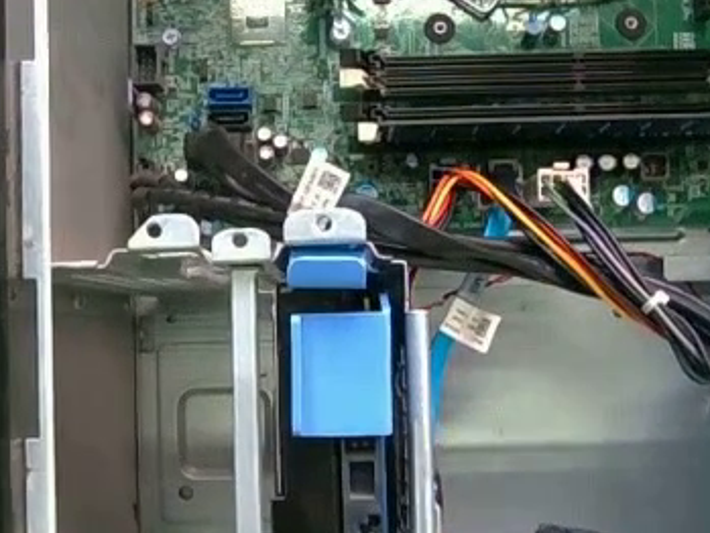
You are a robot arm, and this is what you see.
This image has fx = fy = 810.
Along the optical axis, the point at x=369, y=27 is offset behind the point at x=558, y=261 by 5.8 cm.
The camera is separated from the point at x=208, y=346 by 32.2 cm.
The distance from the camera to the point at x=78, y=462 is 23.8 cm.
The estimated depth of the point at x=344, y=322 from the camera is 17.0 cm.
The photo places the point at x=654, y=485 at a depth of 32.3 cm.
